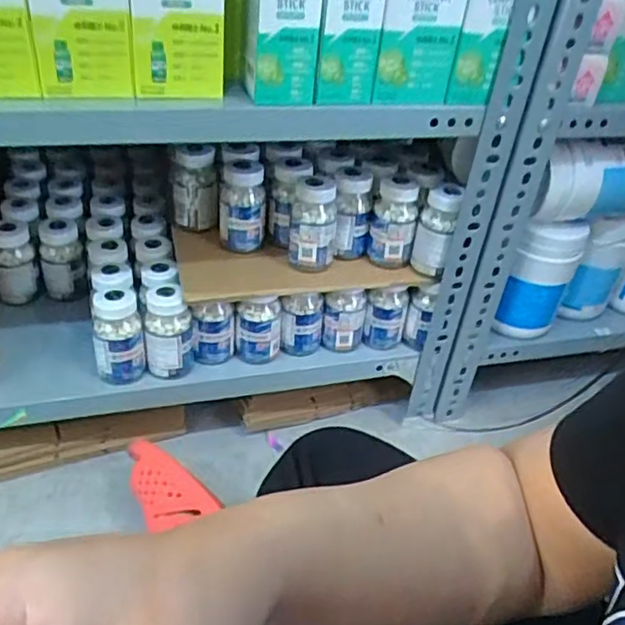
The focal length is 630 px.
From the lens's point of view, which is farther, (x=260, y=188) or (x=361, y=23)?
(x=260, y=188)

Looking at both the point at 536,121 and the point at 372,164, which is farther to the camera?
the point at 372,164

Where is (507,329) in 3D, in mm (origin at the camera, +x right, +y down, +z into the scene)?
(242, 21, 785)

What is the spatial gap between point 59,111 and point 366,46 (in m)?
0.252

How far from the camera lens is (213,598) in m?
0.190

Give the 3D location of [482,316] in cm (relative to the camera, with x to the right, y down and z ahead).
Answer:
(20.2, 0.4, 75.2)

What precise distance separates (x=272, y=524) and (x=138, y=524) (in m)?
0.519

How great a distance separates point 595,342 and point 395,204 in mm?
375

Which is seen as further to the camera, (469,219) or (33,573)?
(469,219)

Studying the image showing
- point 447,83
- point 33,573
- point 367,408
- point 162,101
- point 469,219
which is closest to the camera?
point 33,573

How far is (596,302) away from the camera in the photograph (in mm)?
841

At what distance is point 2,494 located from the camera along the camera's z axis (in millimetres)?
687

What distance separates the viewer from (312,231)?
65.6 centimetres

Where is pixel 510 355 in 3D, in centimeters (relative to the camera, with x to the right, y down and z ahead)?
(25.4, 5.5, 80.8)

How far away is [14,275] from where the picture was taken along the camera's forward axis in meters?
0.734

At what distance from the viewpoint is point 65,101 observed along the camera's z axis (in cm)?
49.0

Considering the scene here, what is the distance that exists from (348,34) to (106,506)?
537 millimetres

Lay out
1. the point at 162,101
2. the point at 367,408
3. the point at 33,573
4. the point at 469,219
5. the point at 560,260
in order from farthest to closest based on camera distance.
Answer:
1. the point at 367,408
2. the point at 560,260
3. the point at 469,219
4. the point at 162,101
5. the point at 33,573

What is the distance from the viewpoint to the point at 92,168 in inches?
33.52

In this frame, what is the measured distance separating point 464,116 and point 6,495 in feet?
2.026

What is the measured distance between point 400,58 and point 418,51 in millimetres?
18

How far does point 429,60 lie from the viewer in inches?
21.56

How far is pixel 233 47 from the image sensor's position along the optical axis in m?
0.535
